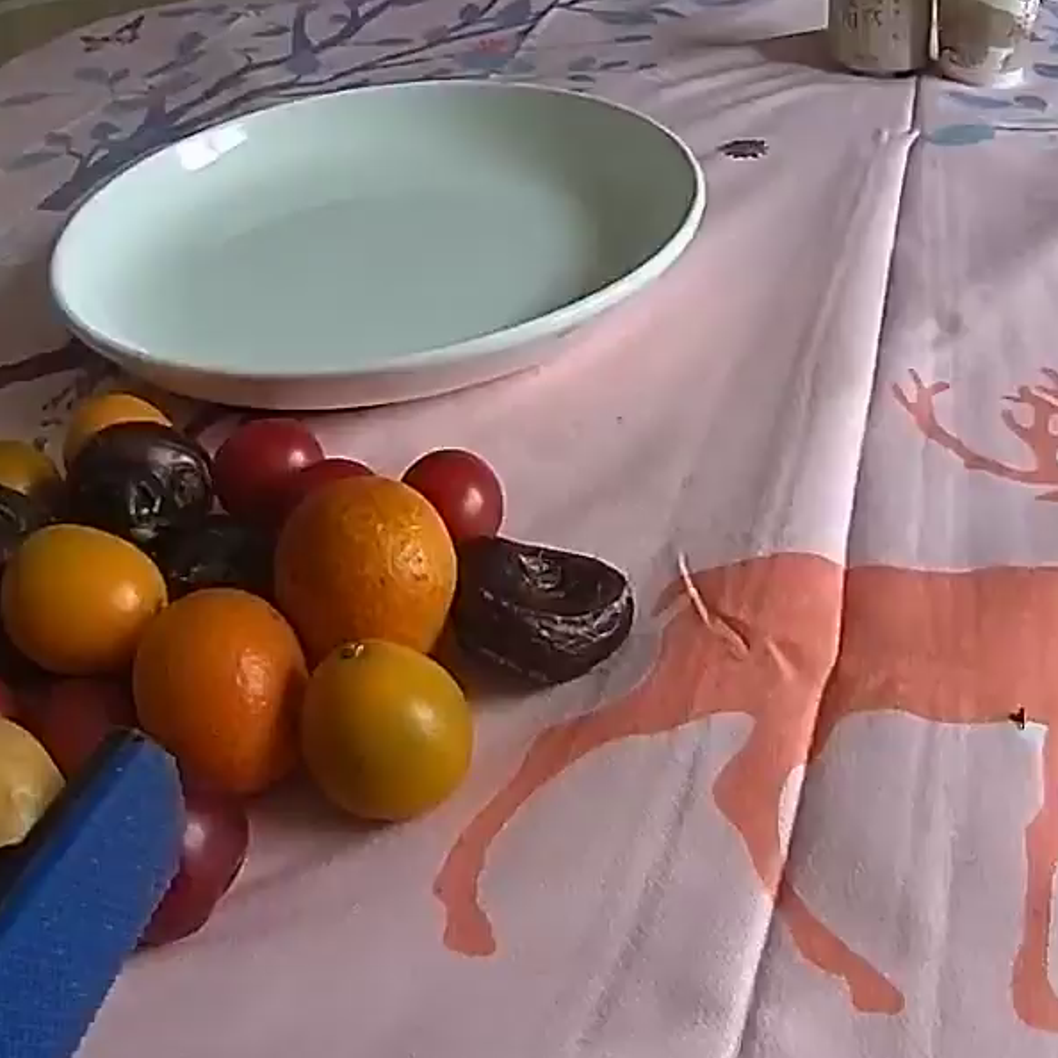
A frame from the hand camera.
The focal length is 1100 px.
[request] Can you estimate how wide the yellow fruit at pixel [389, 727] actually is? A rough figure will do.
[reply] 4 cm.
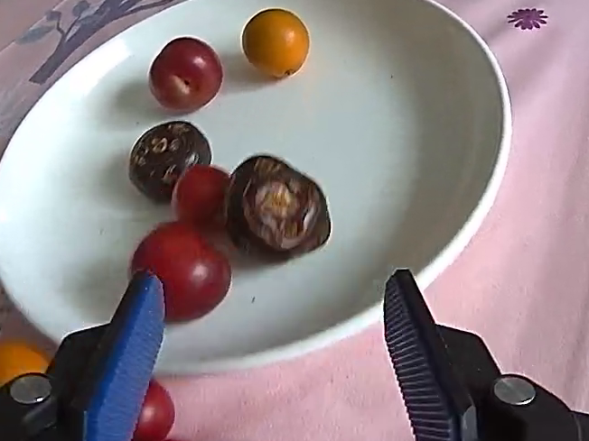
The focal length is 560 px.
[request] Can you estimate how wide the similar glossy red fruit at pixel [183, 77] actually is? A rough figure will do.
[reply] 4 cm.
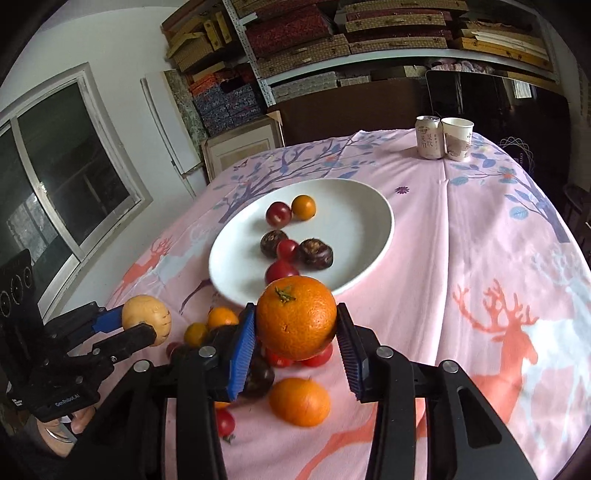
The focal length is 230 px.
[request] Can you estimate how wide the big orange at pixel [296, 309] actually is? A rough figure will do.
[reply] 4 cm.
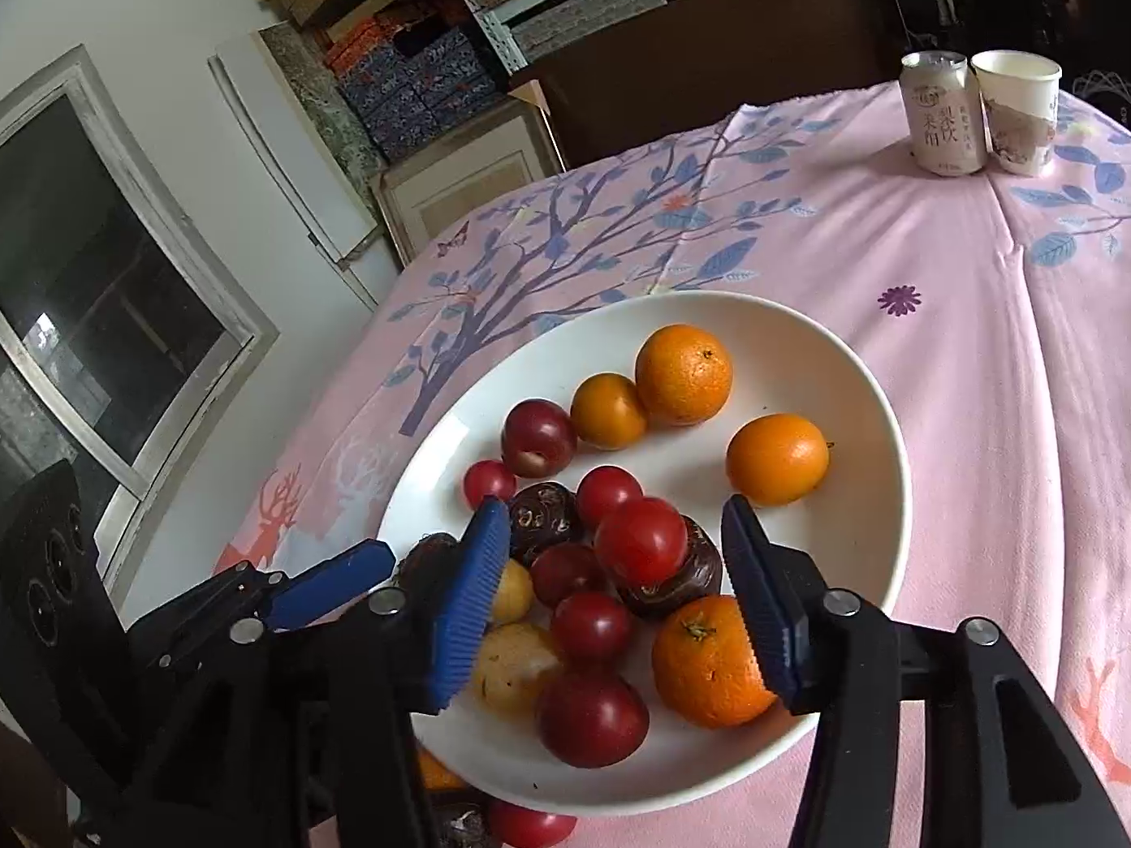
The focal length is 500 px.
[request] Can you estimate how wide the red tomato at pixel [643, 543] actually is? A rough figure will do.
[reply] 3 cm.
